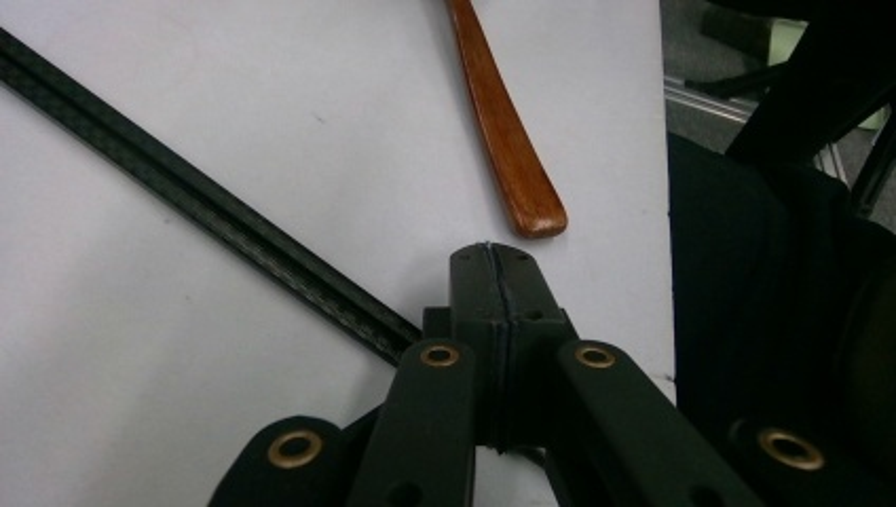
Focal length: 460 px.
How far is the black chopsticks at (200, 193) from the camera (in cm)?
12.0
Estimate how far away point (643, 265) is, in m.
0.128
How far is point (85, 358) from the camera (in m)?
0.096
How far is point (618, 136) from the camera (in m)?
0.150
